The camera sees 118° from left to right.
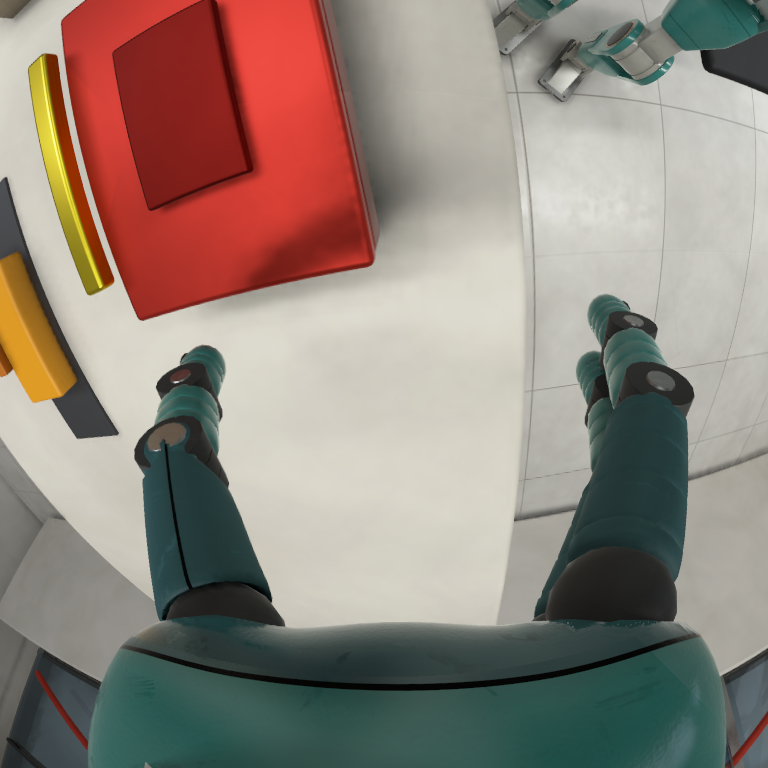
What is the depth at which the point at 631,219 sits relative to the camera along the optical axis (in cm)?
92.2

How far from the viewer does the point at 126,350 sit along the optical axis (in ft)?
0.858

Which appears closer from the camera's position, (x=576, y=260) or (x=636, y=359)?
(x=636, y=359)

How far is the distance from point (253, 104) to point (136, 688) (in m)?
0.179

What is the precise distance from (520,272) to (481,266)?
0.088 ft

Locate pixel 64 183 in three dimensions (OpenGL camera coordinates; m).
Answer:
(-0.157, 0.099, -0.116)

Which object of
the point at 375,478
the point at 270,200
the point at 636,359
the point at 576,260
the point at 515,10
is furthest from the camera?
the point at 576,260

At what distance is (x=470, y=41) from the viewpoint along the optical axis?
14.1 centimetres

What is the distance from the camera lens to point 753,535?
1132 mm

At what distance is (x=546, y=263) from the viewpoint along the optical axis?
3.398ft

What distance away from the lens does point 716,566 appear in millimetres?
1117

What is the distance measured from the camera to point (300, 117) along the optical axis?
12.3 cm

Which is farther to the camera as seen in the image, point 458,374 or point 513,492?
point 513,492

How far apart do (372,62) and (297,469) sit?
31.7 centimetres

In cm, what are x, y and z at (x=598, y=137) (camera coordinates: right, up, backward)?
(62.6, 72.0, -79.6)

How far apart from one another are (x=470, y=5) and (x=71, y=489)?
67.6cm

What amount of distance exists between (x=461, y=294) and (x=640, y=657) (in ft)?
0.737

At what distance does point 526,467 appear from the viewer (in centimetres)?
152.5

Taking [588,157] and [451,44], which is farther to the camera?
[588,157]

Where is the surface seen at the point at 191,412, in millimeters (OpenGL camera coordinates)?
(-52, -8, -92)

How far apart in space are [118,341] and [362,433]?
22.2 centimetres

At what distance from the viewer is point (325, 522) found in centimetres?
37.1

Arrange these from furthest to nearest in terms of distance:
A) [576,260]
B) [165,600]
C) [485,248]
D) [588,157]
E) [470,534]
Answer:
[576,260], [588,157], [470,534], [485,248], [165,600]
